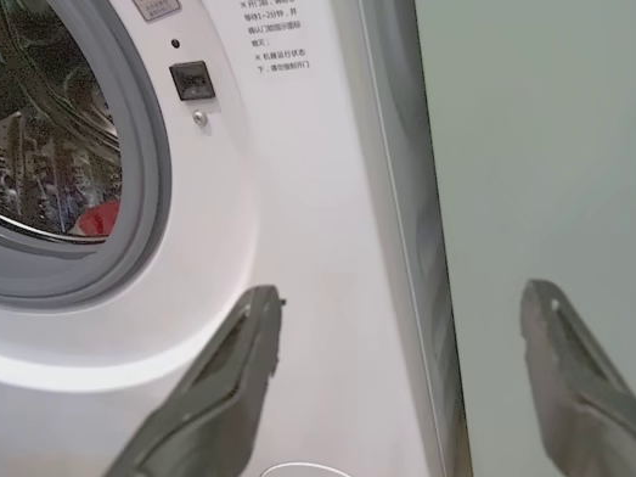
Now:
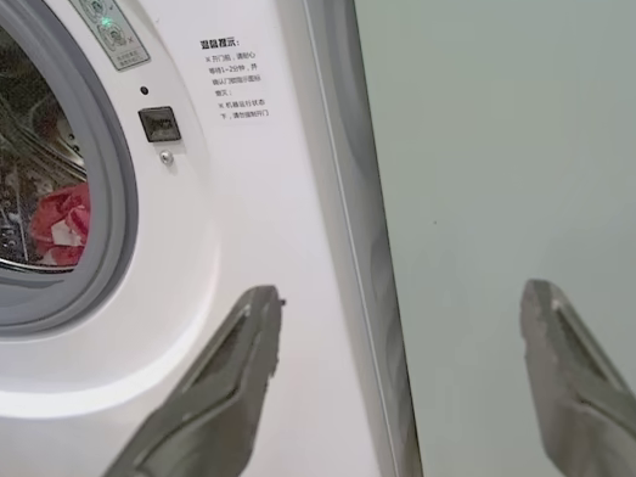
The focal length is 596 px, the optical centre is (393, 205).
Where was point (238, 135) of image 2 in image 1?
[277, 90]
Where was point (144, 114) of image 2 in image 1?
[175, 70]
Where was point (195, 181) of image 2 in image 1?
[230, 143]
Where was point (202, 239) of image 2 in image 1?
[239, 205]
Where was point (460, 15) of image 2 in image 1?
out of view
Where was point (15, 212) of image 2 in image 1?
[51, 183]
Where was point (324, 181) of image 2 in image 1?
[369, 141]
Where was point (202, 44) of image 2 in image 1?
out of view
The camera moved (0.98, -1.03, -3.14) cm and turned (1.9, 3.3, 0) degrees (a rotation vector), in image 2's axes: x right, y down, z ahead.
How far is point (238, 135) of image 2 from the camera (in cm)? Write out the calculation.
Same point in image 1: (277, 90)
Lens distortion: small
Without the rotation = (277, 90) rotated by (-1.9, -3.3, 0) degrees = (242, 109)
Shift in y = 109 - 135 = -26 px
Pixels from centre = 109 - 205 = -96 px
Depth = (focal length * move down - pixels from centre * move ahead) / shift = (596 * (-1.03) - (-96) * (-3.14)) / (-26) = (-613.88 - 301.44) / (-26) = -915.32 / (-26) = 35.2 cm
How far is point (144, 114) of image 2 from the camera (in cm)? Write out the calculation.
Same point in image 1: (175, 70)
Lens distortion: small
Without the rotation = (175, 70) rotated by (-1.9, -3.3, 0) degrees = (137, 88)
Shift in y = 88 - 114 = -26 px
Pixels from centre = 88 - 205 = -117 px
Depth = (focal length * move down - pixels from centre * move ahead) / shift = (596 * (-1.03) - (-117) * (-3.14)) / (-26) = (-613.88 - 367.38) / (-26) = -981.26 / (-26) = 37.7 cm
